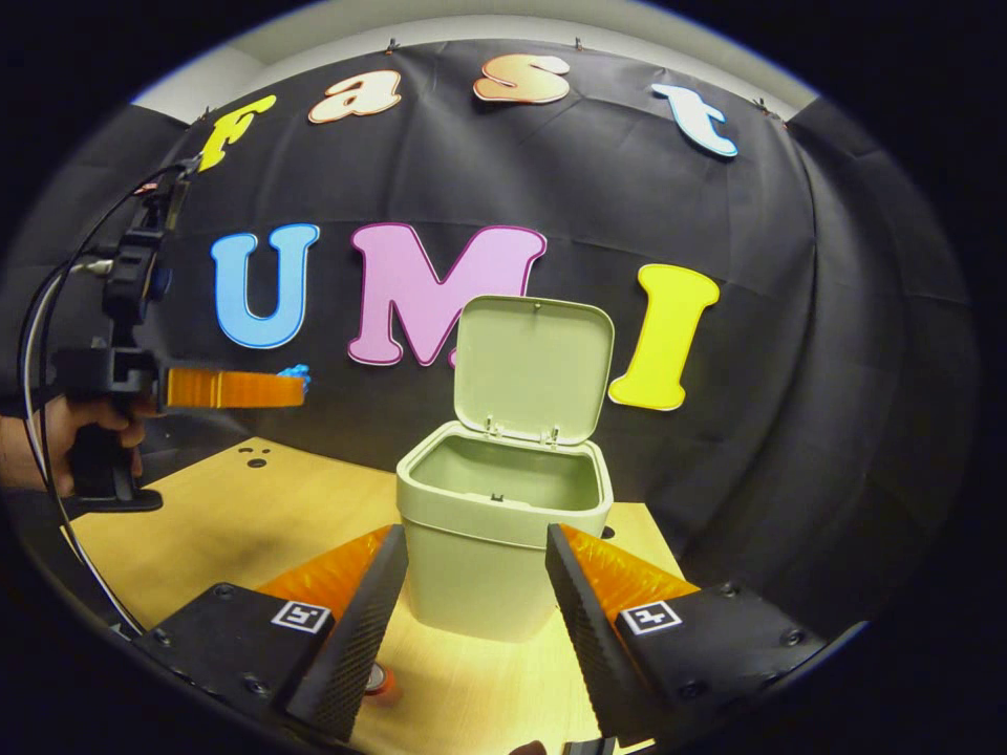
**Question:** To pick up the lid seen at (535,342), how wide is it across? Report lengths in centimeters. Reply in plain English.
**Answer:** Just about 19.4 cm.

